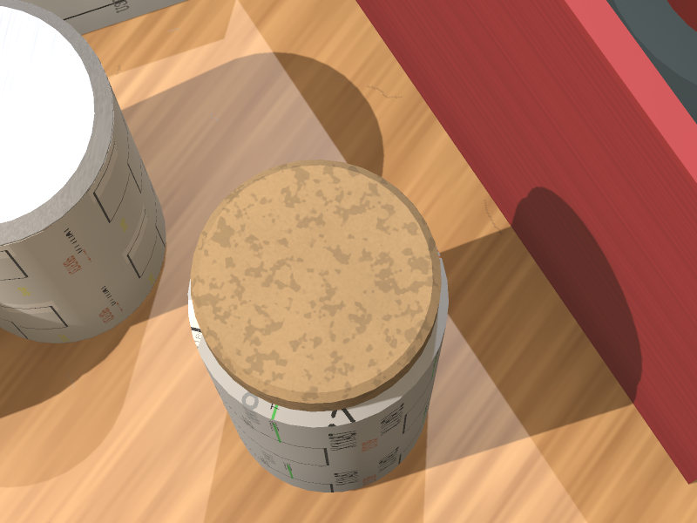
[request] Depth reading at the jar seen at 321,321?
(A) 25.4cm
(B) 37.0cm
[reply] (B)
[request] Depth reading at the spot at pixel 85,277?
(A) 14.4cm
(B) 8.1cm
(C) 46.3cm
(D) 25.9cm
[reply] (C)
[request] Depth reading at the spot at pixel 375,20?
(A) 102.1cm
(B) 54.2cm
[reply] (B)
